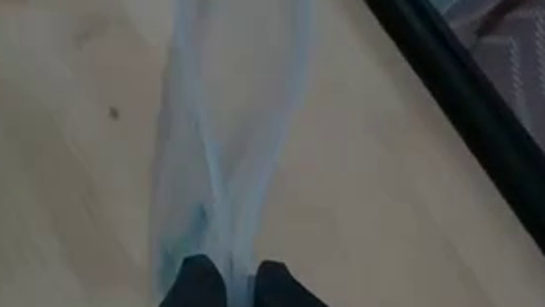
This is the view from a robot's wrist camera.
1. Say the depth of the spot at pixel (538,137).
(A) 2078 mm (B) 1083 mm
(B) 1083 mm
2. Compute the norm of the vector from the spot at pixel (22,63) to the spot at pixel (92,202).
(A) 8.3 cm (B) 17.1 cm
(A) 8.3 cm
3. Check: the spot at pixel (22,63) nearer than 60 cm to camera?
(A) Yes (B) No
(A) Yes
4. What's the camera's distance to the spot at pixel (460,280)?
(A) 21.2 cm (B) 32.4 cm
(B) 32.4 cm
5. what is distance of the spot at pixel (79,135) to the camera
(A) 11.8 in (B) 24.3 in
(A) 11.8 in
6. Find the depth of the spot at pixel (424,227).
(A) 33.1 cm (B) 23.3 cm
(A) 33.1 cm
